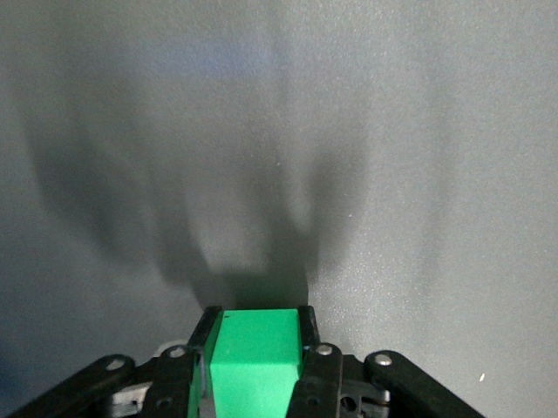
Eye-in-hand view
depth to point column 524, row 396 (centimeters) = 17.5
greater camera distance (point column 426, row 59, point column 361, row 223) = point column 361, row 223
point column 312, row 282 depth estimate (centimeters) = 15.6
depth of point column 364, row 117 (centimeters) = 13.2
